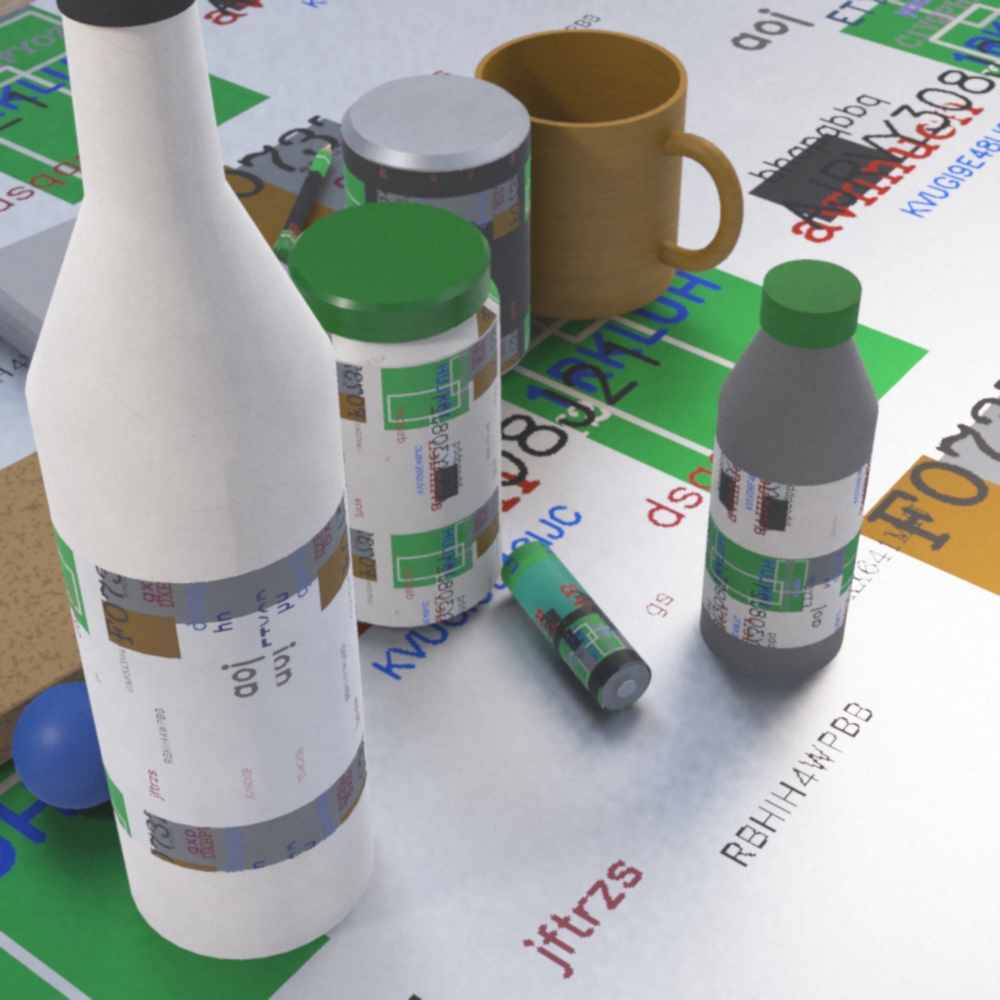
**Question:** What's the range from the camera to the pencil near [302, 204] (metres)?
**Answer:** approximately 0.863 meters

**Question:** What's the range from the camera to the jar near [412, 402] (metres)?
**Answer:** approximately 0.583 meters

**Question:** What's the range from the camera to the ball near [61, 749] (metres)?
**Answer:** approximately 0.563 meters

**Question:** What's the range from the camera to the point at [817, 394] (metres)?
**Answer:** approximately 0.563 meters

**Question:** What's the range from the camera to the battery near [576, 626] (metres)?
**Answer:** approximately 0.624 meters

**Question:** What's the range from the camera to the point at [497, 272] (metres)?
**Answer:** approximately 0.730 meters

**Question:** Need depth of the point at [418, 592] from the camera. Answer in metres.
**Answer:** approximately 0.635 meters

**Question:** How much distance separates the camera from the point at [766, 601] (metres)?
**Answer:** approximately 0.610 meters

